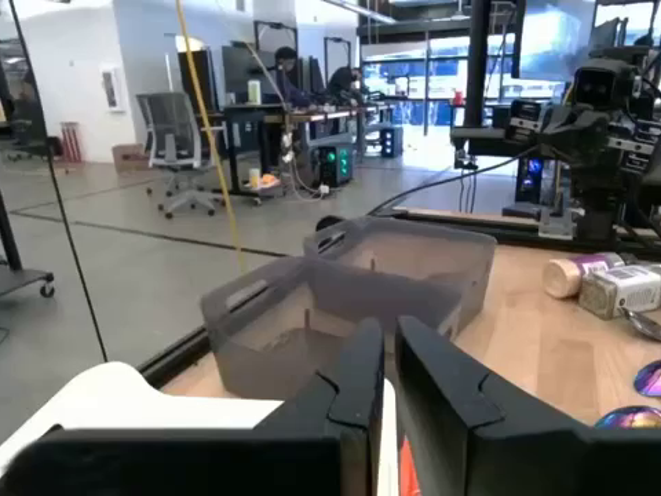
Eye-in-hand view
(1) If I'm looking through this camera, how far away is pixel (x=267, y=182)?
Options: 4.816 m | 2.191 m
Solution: 4.816 m
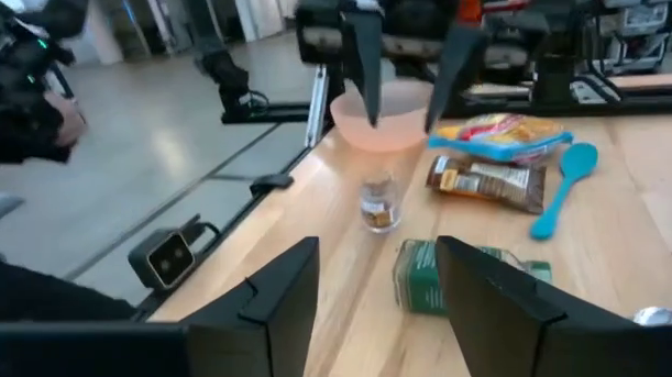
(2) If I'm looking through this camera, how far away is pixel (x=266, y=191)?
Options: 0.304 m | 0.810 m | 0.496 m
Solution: 0.496 m
